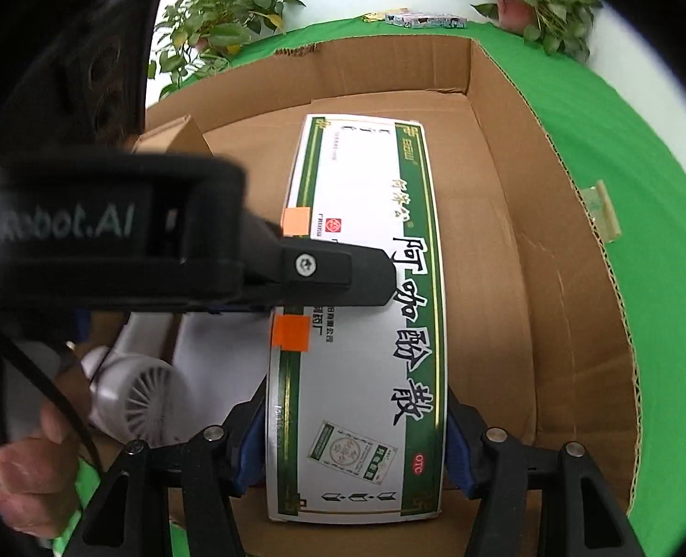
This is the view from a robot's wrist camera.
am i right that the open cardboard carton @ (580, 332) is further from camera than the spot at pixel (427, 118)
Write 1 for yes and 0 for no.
0
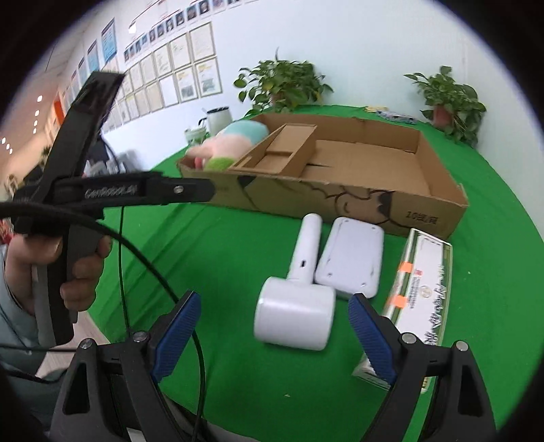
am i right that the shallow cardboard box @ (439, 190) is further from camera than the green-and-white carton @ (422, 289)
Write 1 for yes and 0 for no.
1
